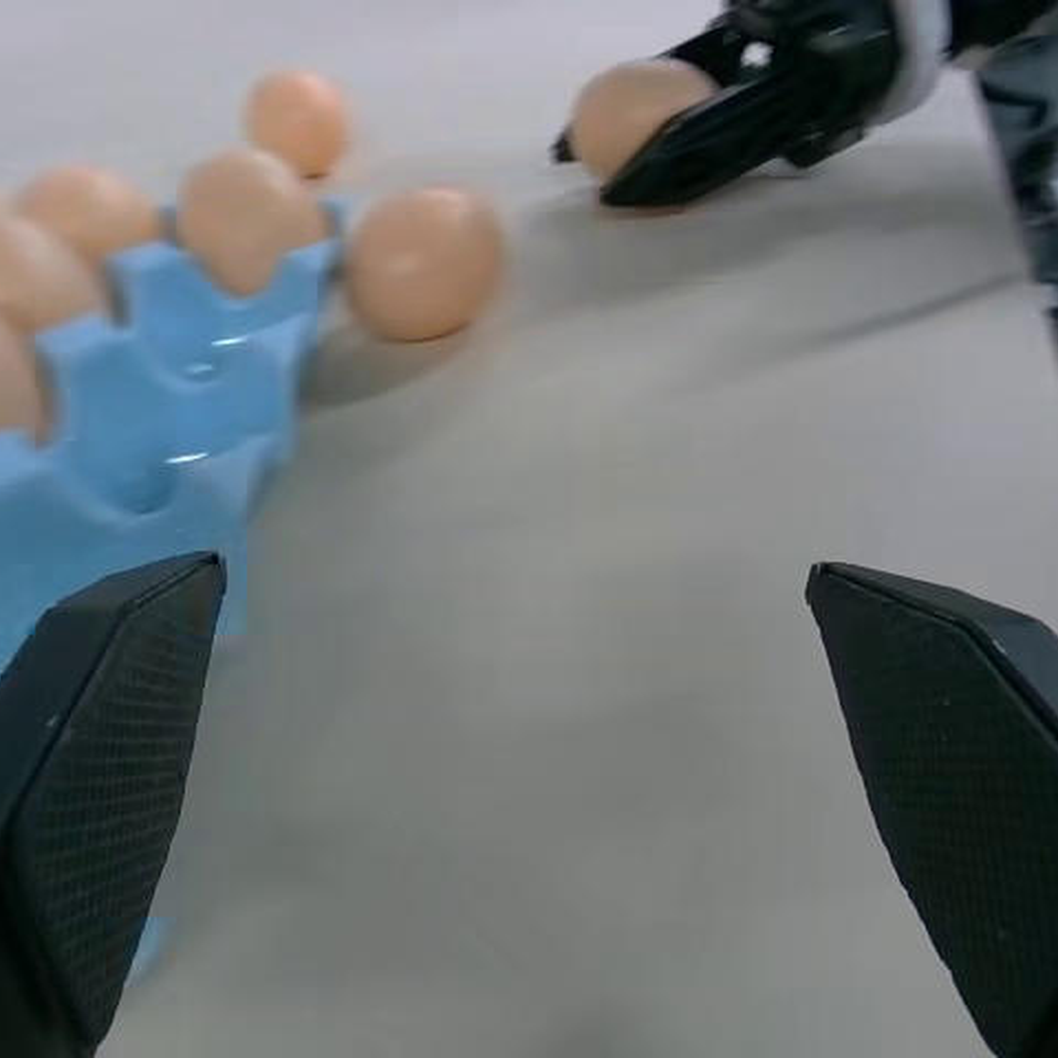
Report the depth value at the egg at (426, 254). Measure in mm. Answer in a sentence. -> The egg at (426, 254) appears at a camera distance of 236 mm.
Give your best guess for how wide the egg at (426, 254) is. Measure in mm. Answer in a sentence. -> In reality, the egg at (426, 254) is 45 mm wide.
